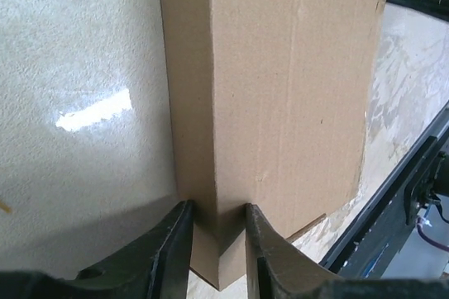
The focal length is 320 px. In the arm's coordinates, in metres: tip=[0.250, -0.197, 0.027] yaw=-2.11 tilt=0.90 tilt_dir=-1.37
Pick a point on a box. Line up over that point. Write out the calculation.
Box: at (272, 35)
Going straight down, the gripper lands at: (218, 209)
Error right in the image ≈ 0.011 m
Error up in the image ≈ 0.075 m
Image right, in the arm's axes = (cos(yaw), sin(yaw)) = (cos(-2.11), sin(-2.11)) = (-0.513, -0.858)
Image up, in the arm's axes = (-sin(yaw), cos(yaw)) = (0.858, -0.513)
Move = error right × image right + error up × image up = 0.011 × (-0.513, -0.858) + 0.075 × (0.858, -0.513) = (0.059, -0.048) m
New position = tip + move = (0.250, -0.197) + (0.059, -0.048) = (0.309, -0.245) m
Distance to move = √(0.059² + (-0.048)²) = 0.076 m
Already lined up (within 0.02 m)? 0.076 ≥ 0.02, so no
